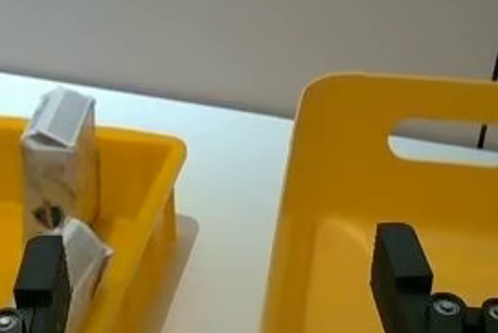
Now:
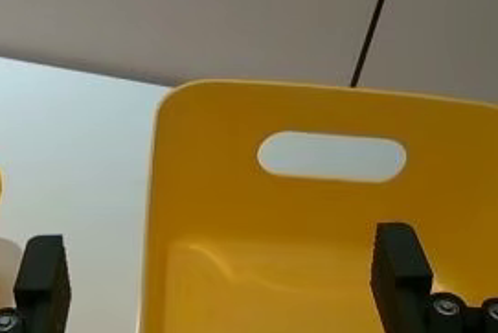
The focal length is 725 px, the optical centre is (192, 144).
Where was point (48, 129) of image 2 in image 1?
[222, 148]
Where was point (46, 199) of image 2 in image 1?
[219, 192]
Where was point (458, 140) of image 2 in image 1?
out of view
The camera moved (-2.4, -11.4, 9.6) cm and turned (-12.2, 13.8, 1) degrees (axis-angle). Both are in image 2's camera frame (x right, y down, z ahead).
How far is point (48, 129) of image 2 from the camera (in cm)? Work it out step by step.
Match in image 1: (222, 148)
Lens distortion: small
Corrected for the turn = (222, 148) rotated by (12.2, -13.8, -1) degrees = (42, -10)
Parallax in y = -10 − 129 = -139 px
Pixels from centre = -10 − 144 = -154 px
Depth = (focal length × move down − pixels from centre × move ahead) / parallax = (725 × (-11.4) − (-154) × 9.6) / (-139) = (-8265 − (-1478.4)) / (-139) = -6786.6 / (-139) = 48.8 cm
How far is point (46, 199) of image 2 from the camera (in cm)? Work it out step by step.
Match in image 1: (219, 192)
Lens distortion: small
Corrected for the turn = (219, 192) rotated by (12.2, -13.8, -1) degrees = (41, 36)
Parallax in y = 36 − 199 = -163 px
Pixels from centre = 36 − 144 = -108 px
Depth = (focal length × move down − pixels from centre × move ahead) / parallax = (725 × (-11.4) − (-108) × 9.6) / (-163) = (-8265 − (-1036.8)) / (-163) = -7228.2 / (-163) = 44.3 cm
